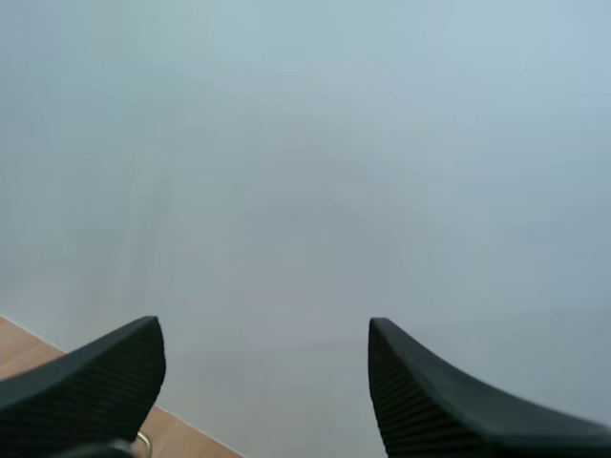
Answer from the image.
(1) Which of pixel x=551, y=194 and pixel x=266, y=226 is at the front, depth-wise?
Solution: Of the two, pixel x=551, y=194 and pixel x=266, y=226, the one nearest the camera is pixel x=551, y=194.
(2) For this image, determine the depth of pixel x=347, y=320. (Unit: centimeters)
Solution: The distance from the camera to pixel x=347, y=320 comes out to 40.8 cm.
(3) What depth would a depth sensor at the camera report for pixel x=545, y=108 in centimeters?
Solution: The distance between the lens and pixel x=545, y=108 is 28.5 cm.
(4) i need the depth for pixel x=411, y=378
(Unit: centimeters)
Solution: The range from the camera to pixel x=411, y=378 is 7.8 cm.
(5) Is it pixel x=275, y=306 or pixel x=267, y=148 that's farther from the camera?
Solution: Measured from the camera, the farther of pixel x=275, y=306 and pixel x=267, y=148 is pixel x=275, y=306.
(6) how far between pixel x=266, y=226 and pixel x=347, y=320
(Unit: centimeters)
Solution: The straight-line distance between pixel x=266, y=226 and pixel x=347, y=320 is 13.5 cm.
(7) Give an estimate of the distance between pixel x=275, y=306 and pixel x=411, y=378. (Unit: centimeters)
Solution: The real-world distance between pixel x=275, y=306 and pixel x=411, y=378 is approximately 36.6 cm.
